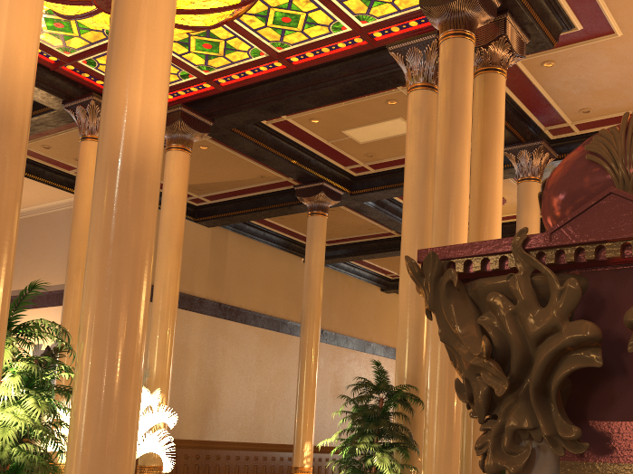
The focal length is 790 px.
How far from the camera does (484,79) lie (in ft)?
28.7

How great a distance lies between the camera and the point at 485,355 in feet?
2.65

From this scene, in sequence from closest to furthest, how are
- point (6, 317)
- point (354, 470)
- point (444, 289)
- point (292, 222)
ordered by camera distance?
point (444, 289) < point (6, 317) < point (354, 470) < point (292, 222)

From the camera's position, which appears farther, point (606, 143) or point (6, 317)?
point (6, 317)

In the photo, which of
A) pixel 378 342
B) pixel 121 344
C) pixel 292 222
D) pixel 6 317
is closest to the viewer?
pixel 6 317

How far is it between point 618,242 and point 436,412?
661 centimetres

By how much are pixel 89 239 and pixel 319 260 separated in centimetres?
972

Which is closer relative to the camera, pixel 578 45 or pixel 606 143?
pixel 606 143

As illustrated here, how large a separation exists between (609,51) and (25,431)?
8280 mm

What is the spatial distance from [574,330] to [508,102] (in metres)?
11.0

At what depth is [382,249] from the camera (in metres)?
18.6

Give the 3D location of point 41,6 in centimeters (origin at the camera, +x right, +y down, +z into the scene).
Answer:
(-132, -108, 401)

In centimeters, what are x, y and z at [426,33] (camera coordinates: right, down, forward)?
(122, -226, 916)

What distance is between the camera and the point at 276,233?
18.6 metres

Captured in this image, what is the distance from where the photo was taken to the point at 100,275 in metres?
4.17

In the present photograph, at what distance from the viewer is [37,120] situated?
40.3 feet

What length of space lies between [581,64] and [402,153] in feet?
12.6

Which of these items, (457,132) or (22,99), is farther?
(457,132)

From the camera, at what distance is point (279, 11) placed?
950 centimetres

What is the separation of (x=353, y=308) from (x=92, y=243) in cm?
1768

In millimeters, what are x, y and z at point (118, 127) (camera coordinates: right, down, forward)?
(-1058, -574, 4389)

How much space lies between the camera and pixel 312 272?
45.5 ft

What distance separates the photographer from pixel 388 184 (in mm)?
14311
